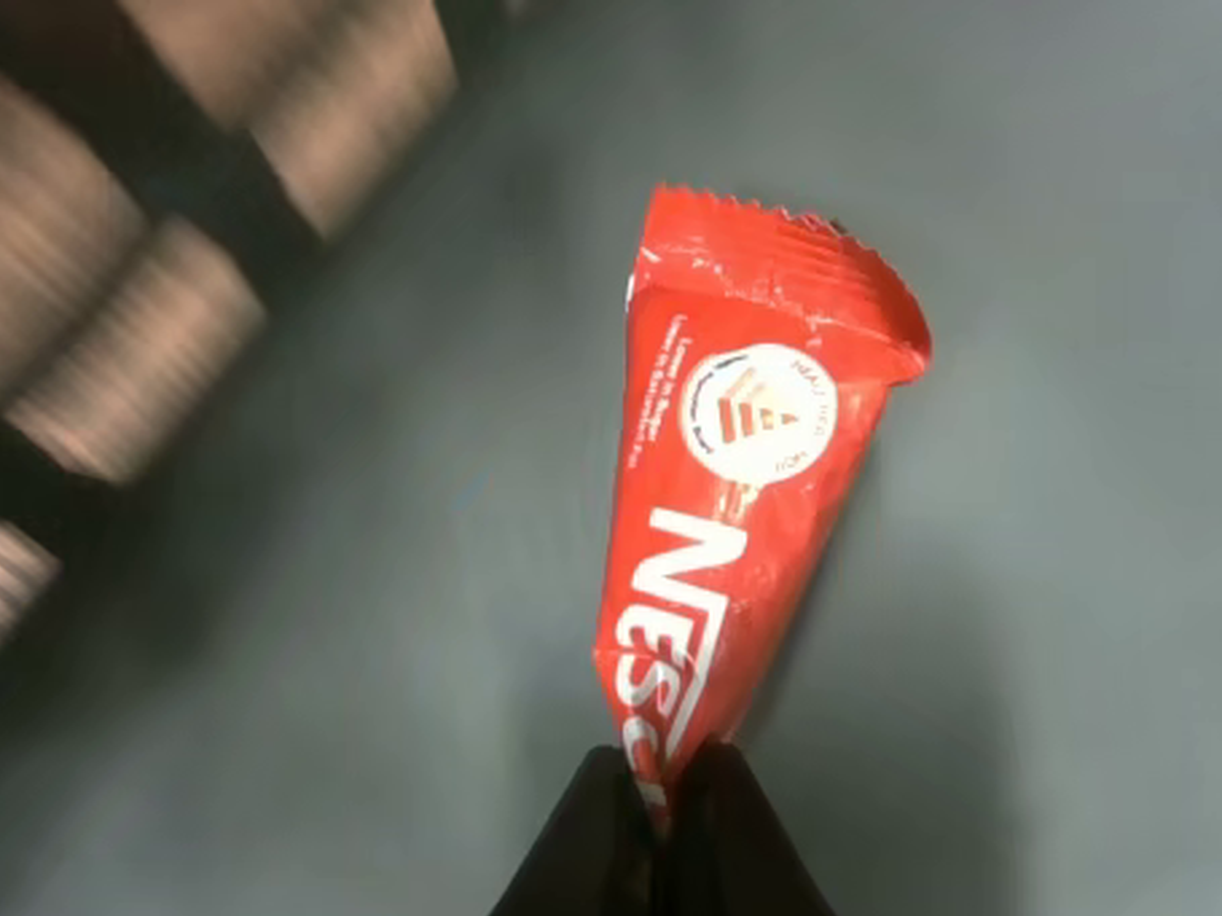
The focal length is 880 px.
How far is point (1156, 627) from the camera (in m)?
0.118
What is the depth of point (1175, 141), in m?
0.126
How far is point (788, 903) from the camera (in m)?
0.061
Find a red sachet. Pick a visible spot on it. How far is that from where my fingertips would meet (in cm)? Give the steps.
Where the fingertips would meet: at (660, 794), depth ~ 9.5 cm
Red sachet: at (777, 318), depth ~ 8.7 cm
Ahead = object depth - fingertip depth = 8.7 - 9.5 = -0.8 cm
Right of the fingertips ~ 1.2 cm
Down from the fingertips ~ -5.0 cm
Distance = sqrt(ahead**2 + right**2 + down**2) = sqrt((-0.8)**2 + 1.2**2 + (-5.0)**2) = 5.2 cm
